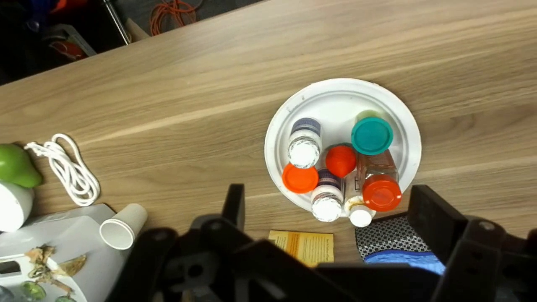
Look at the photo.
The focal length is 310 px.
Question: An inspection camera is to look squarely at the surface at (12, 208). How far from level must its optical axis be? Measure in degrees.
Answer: 81

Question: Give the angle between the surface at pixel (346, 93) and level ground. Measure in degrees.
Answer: 37

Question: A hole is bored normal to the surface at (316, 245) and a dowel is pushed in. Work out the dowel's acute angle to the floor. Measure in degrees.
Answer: 2

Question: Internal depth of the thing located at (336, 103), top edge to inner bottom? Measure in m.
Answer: 0.020

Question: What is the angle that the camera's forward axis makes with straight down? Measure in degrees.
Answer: 27

